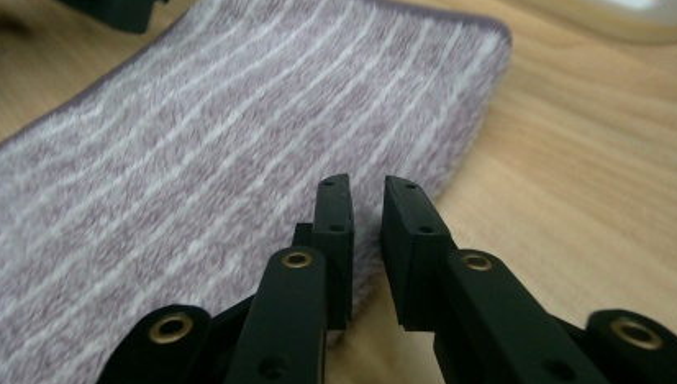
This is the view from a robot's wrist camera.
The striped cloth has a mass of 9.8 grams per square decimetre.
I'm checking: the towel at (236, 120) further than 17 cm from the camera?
Nope.
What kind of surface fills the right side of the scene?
A light wood-grain surface
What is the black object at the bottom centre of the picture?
A robot gripper
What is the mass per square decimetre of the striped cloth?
9.8 grams
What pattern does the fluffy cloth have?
It has pale stripes running across a greyish-purple background.
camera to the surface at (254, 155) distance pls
12.2 cm.
